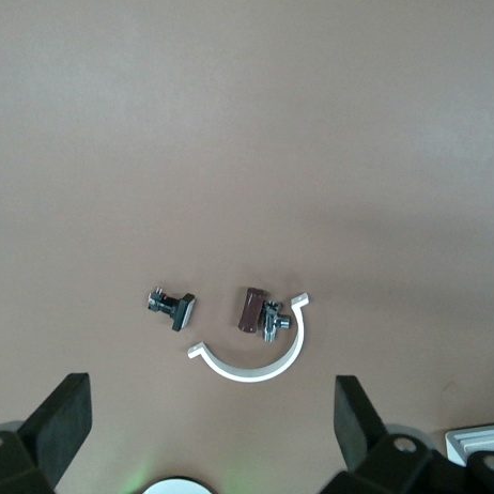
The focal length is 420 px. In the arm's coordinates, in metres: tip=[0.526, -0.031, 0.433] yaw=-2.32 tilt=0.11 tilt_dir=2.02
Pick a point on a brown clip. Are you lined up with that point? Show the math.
Brown clip: at (252, 310)
Going straight down, the gripper lands at: (243, 227)
Error right in the picture ~ 0.013 m
Error up in the picture ~ -0.119 m
Picture right, in the arm's axes = (cos(yaw), sin(yaw)) = (cos(-2.32), sin(-2.32)) = (-0.681, -0.732)
Picture up, in the arm's axes = (-sin(yaw), cos(yaw)) = (0.732, -0.681)
Move = error right * picture right + error up * picture up = 0.013 * (-0.681, -0.732) + (-0.119) * (0.732, -0.681) = (-0.096, 0.072) m
Target = tip + move = (0.526, -0.031) + (-0.096, 0.072) = (0.430, 0.041) m
Distance to move = sqrt((-0.096)**2 + 0.072**2) = 0.120 m
Lined up (within 0.02 m)? 0.120 >= 0.02, so no
